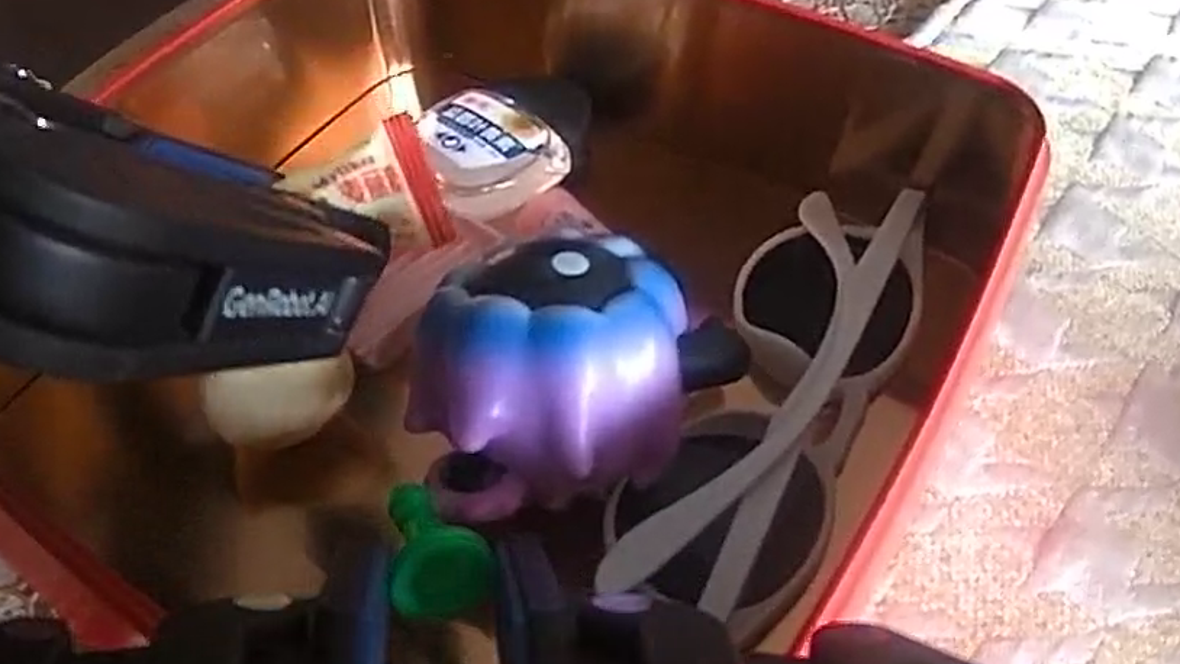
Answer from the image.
[request] The purple toy at (560,357) less wide than 10cm?
[reply] yes
[request] what depth is the purple toy at (560,357) at
[reply] About 17.8cm from the camera.
